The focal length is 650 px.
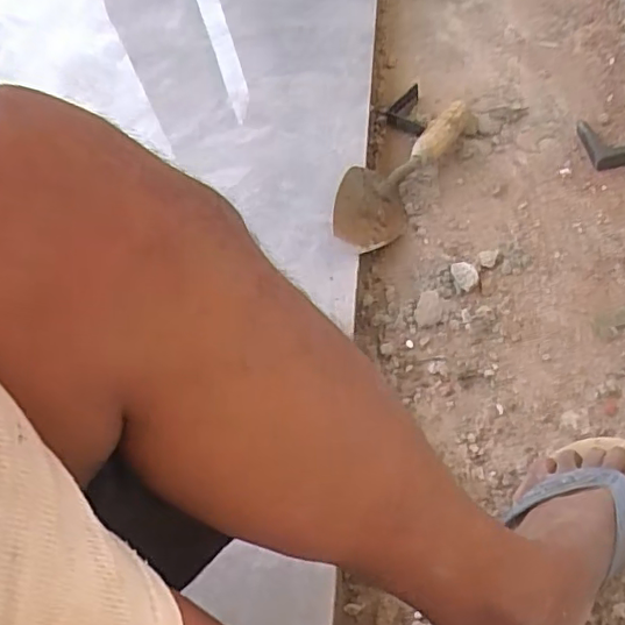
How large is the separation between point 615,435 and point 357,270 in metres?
0.294

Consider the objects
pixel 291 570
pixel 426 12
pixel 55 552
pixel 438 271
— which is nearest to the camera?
pixel 55 552

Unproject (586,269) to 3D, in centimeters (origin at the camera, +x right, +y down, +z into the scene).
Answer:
(29.3, -4.6, 67.8)

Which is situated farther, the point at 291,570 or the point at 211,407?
the point at 291,570

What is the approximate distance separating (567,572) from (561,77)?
68.2cm

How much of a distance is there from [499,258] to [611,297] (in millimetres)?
121

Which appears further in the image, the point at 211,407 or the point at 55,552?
the point at 211,407

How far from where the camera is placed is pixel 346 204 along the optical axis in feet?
2.343

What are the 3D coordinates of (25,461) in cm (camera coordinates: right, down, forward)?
(-8.3, 4.3, 19.9)

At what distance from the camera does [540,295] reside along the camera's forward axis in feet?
2.183

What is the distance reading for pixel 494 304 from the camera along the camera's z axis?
2.187ft

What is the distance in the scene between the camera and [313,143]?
2.595 ft

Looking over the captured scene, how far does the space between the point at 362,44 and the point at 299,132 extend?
18.2 cm

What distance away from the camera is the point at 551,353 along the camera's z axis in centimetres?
62.8

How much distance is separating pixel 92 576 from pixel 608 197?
0.685 metres

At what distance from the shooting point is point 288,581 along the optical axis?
1.685 feet

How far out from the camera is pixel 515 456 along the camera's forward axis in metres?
0.576

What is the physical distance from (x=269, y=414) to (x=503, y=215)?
546 mm

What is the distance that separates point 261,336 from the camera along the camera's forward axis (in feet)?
0.842

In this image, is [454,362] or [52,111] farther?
[454,362]

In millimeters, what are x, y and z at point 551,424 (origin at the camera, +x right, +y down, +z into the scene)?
(220, 103, 586)

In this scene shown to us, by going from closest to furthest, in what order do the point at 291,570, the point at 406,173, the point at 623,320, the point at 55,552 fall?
1. the point at 55,552
2. the point at 291,570
3. the point at 623,320
4. the point at 406,173

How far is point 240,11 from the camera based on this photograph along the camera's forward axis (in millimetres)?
1064
